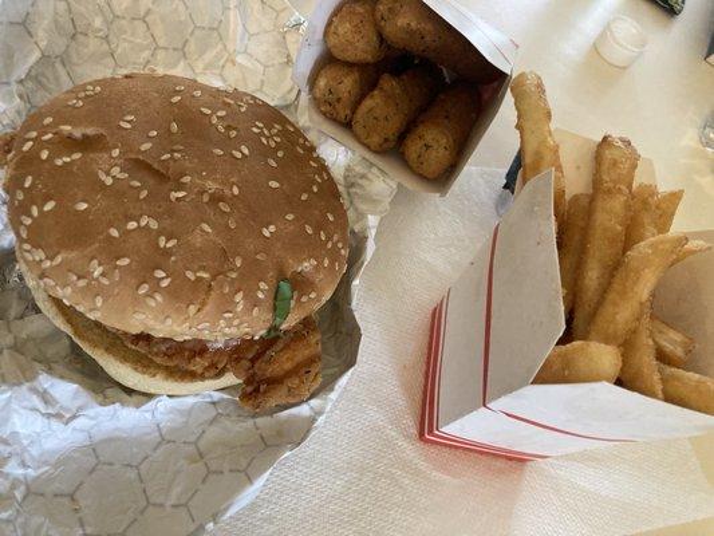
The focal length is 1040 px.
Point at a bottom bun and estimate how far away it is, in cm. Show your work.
Pixel: (119, 351)
Edges: (18, 260), (237, 383)
Apparent size = √((237 − 18)² + (383 − 260)²) = 251 px
True size ≈ 8.6 cm
Distance = focal length × true size / apparent size = 1040 × 8.6 / 251 = 35.6 cm
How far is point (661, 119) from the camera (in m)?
0.557
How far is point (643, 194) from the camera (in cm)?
36.1
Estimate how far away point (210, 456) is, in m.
0.369
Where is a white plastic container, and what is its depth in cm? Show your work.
Pixel: (620, 42)
Edges: (606, 60), (635, 22)
Apparent size = √((635 − 606)² + (60 − 22)²) = 48 px
True size ≈ 2.7 cm
Distance = focal length × true size / apparent size = 1040 × 2.7 / 48 = 58.5 cm
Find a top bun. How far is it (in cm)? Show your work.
Pixel: (174, 208)
Edges: (8, 168), (346, 251)
Apparent size = √((346 − 8)² + (251 − 168)²) = 348 px
True size ≈ 11.3 cm
Distance = focal length × true size / apparent size = 1040 × 11.3 / 348 = 33.8 cm
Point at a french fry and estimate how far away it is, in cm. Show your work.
Pixel: (604, 227)
Edges: (583, 337), (623, 138)
Apparent size = √((623 − 583)² + (337 − 138)²) = 203 px
True size ≈ 6.8 cm
Distance = focal length × true size / apparent size = 1040 × 6.8 / 203 = 34.8 cm
